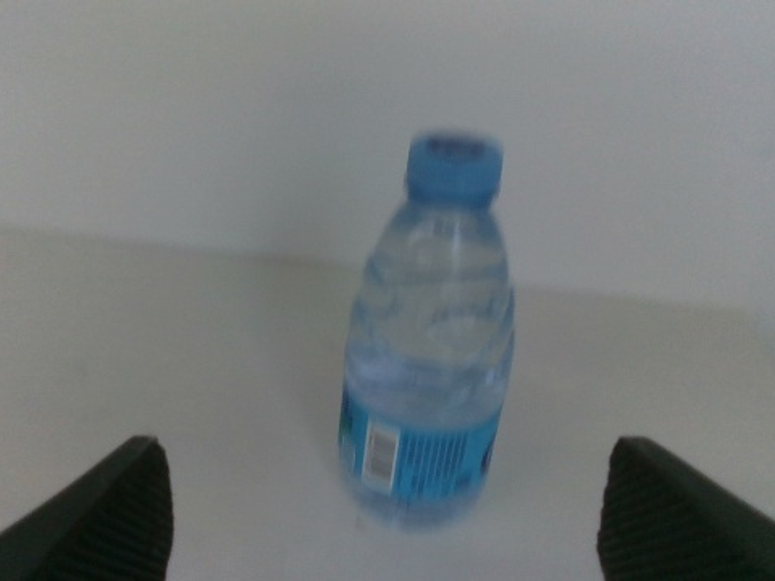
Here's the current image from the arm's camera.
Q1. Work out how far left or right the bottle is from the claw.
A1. 20 mm to the right

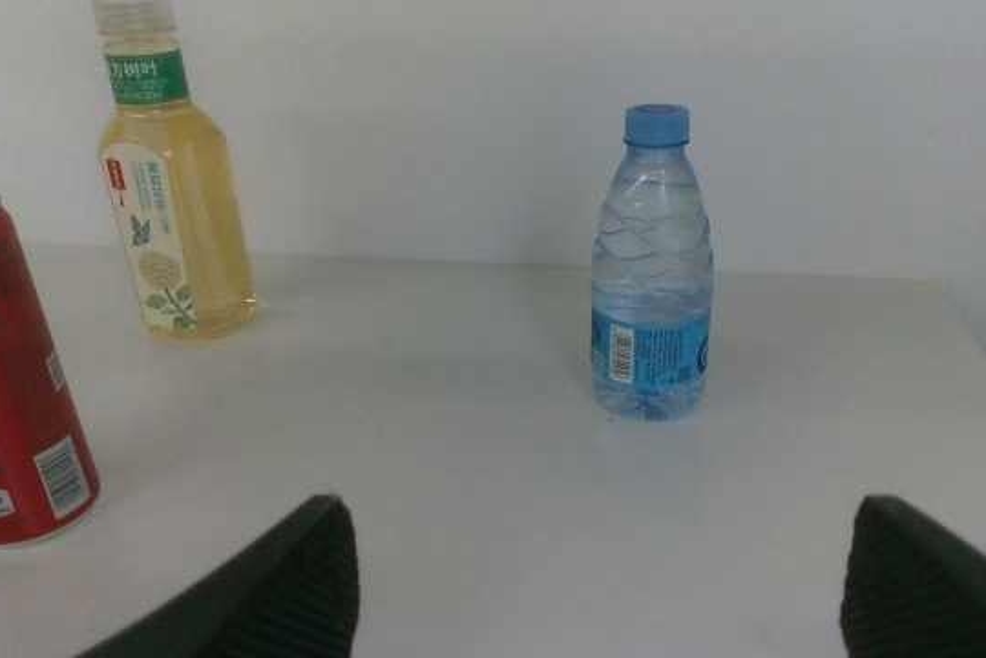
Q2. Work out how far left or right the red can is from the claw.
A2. 232 mm to the left

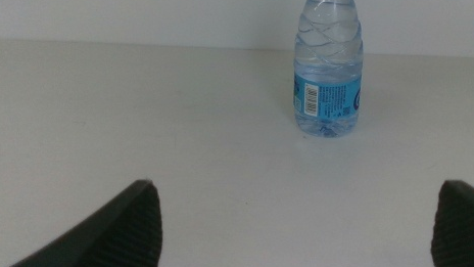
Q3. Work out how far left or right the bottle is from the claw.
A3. 40 mm to the right

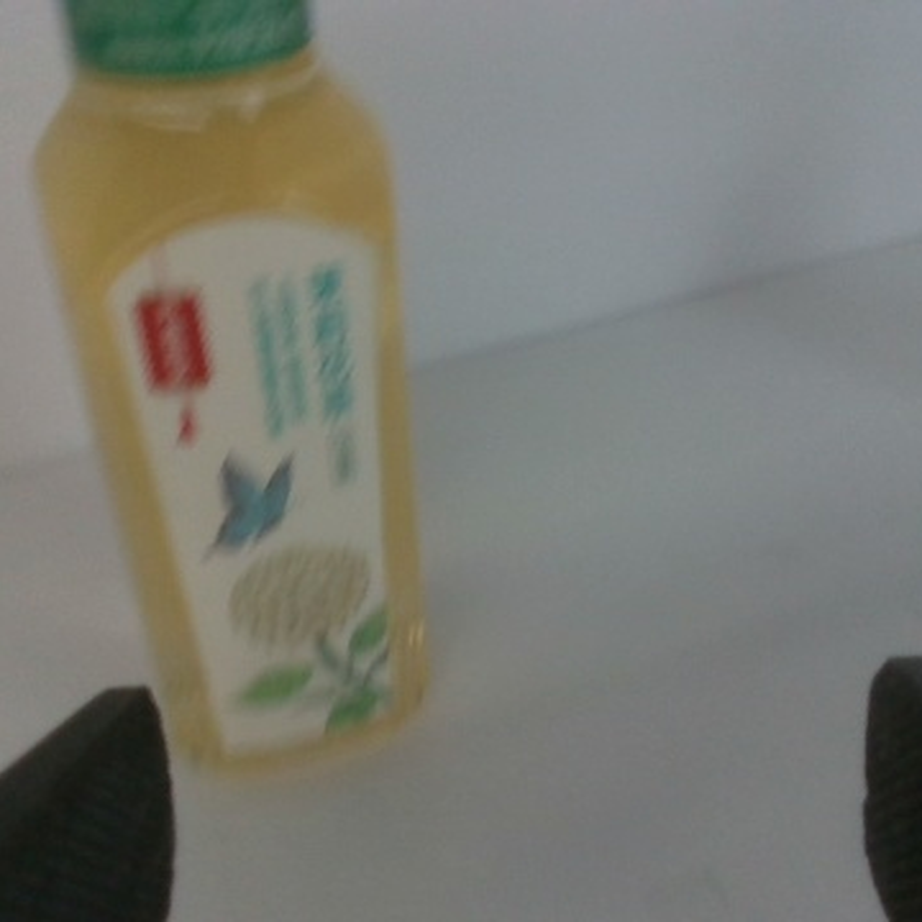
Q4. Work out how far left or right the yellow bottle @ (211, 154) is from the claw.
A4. 51 mm to the left

